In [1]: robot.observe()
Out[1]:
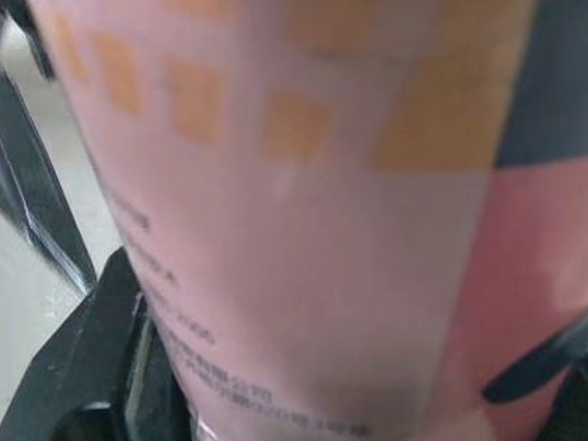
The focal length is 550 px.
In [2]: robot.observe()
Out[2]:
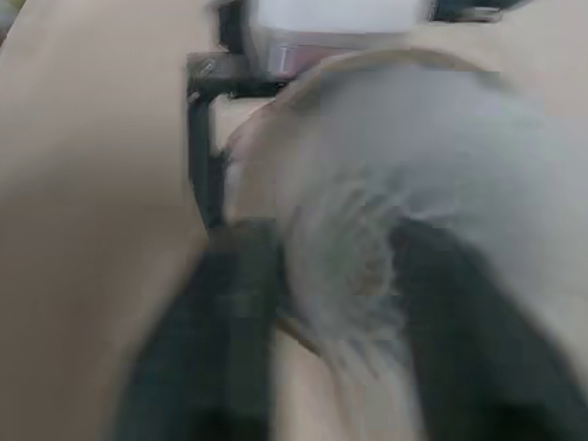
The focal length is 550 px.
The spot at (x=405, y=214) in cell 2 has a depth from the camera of 0.105 meters.
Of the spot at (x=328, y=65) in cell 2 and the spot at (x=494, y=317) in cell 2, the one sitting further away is the spot at (x=328, y=65) in cell 2.
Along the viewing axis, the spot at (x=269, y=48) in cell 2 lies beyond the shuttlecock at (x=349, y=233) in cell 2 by 0.044 meters.
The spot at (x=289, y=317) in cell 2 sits 0.098 meters from the camera.
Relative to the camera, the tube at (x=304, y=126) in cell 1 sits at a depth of 0.044 meters.
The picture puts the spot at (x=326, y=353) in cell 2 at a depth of 0.107 meters.
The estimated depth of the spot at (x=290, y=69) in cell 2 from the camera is 0.149 meters.
